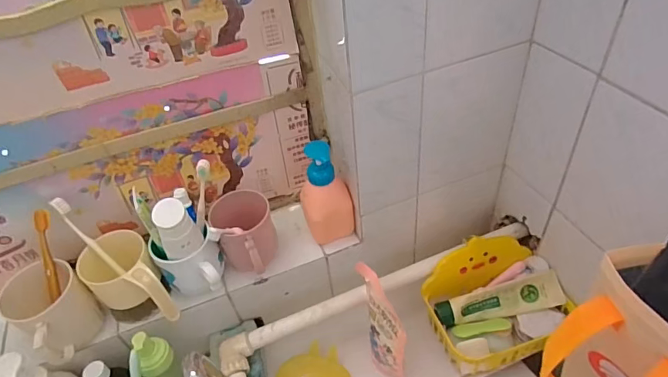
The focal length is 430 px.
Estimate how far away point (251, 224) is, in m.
0.57
